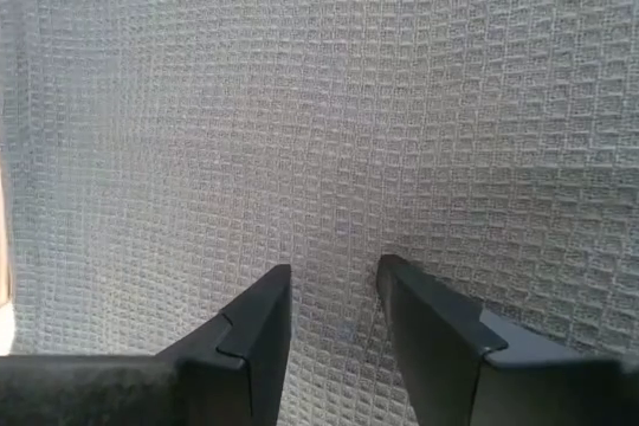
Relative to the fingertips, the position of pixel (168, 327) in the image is lower.
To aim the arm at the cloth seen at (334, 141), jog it 0.00 m to the left and 0.04 m up.
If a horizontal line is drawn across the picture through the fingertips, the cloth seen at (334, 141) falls above it.
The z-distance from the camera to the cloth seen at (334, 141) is 0.11 m.
